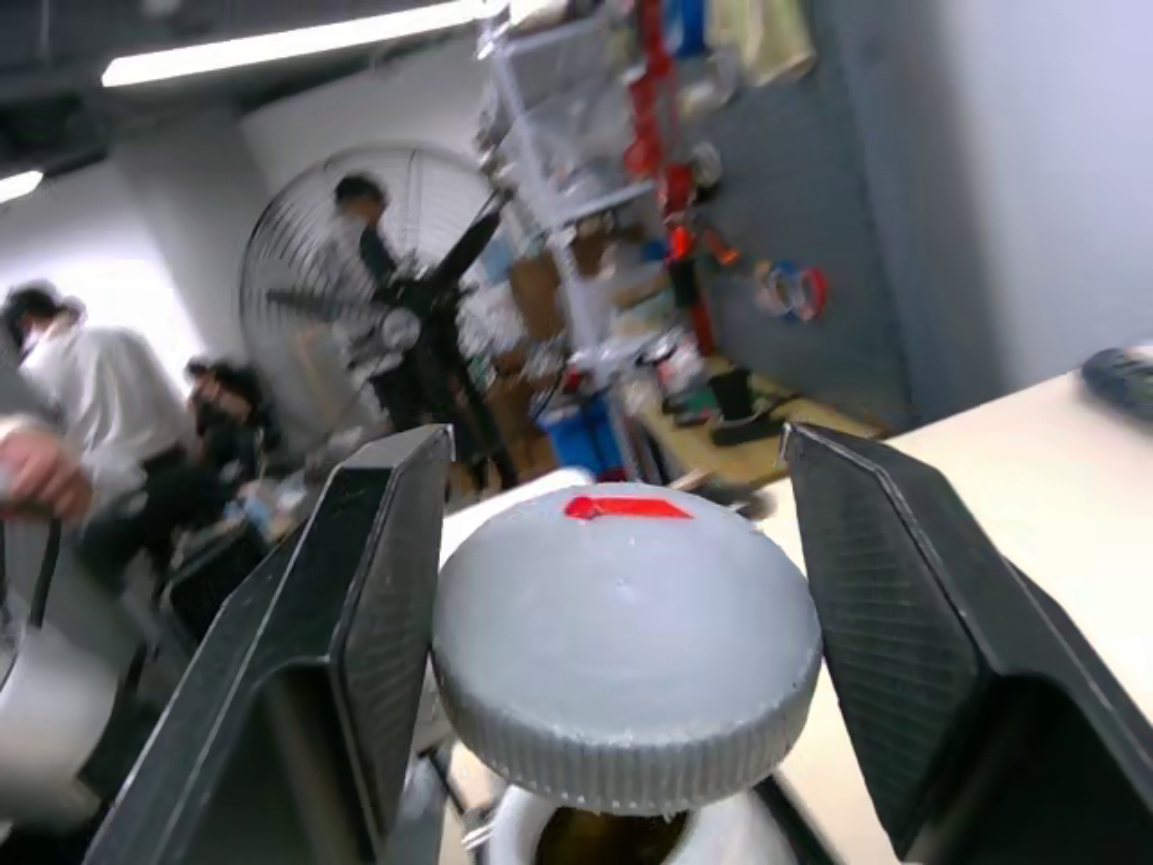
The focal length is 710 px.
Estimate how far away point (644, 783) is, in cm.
7.1
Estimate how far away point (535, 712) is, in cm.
7.5
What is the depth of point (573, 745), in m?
0.072
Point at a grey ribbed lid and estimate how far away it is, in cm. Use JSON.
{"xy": [626, 662], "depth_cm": 7.9}
